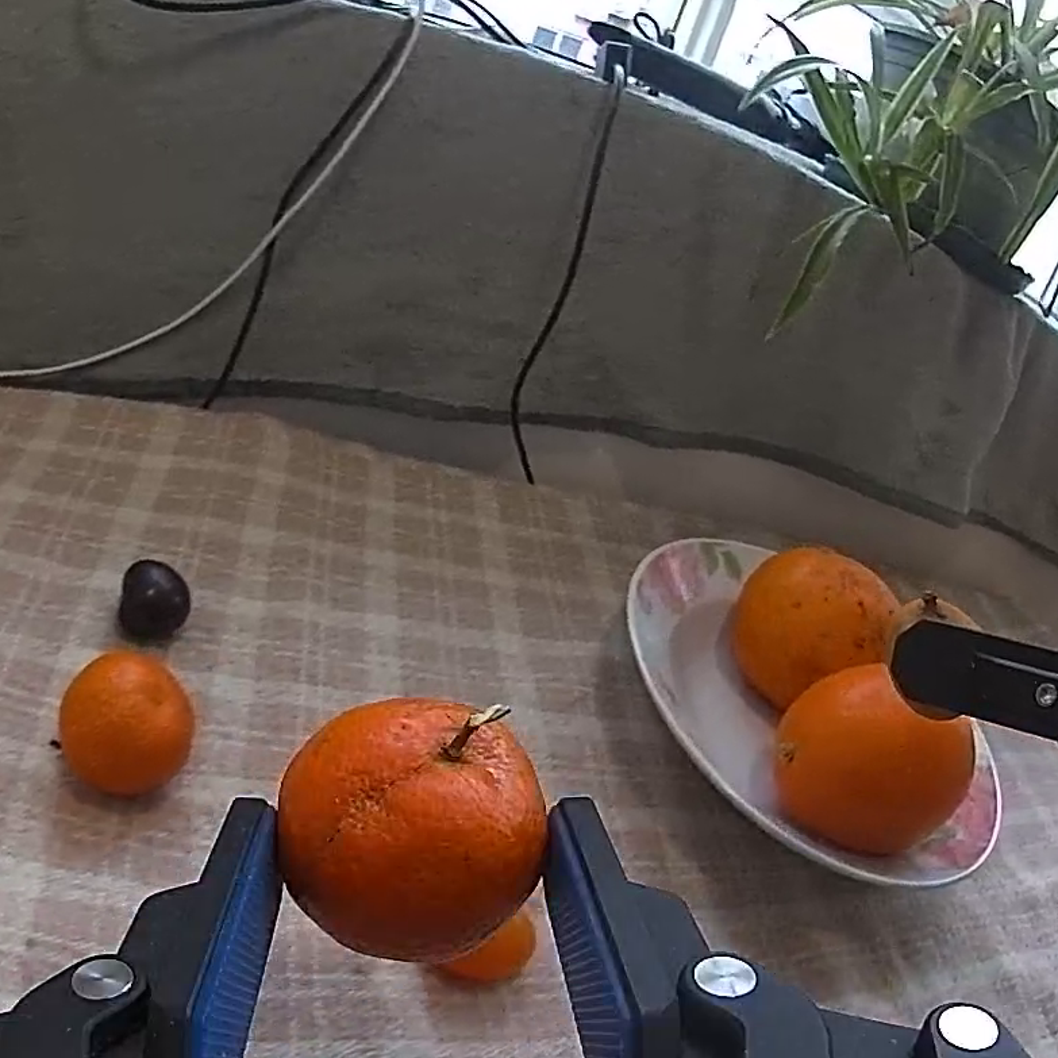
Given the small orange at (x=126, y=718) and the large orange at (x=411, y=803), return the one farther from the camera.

The small orange.

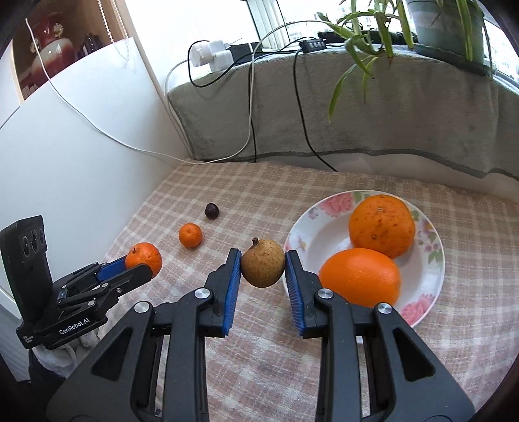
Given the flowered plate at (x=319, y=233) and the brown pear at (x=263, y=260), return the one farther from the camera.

The flowered plate.

